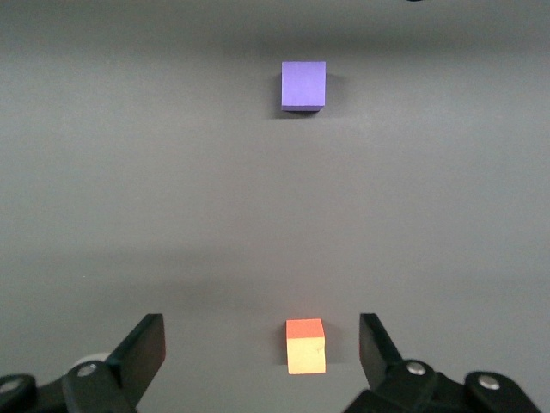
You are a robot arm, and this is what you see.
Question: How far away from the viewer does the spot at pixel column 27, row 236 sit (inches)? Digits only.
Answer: 22.2

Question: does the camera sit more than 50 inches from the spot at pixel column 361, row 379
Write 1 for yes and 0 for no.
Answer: 0

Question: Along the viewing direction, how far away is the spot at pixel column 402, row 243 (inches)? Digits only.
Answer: 22.0

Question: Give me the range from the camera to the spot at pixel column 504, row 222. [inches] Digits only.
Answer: 21.7

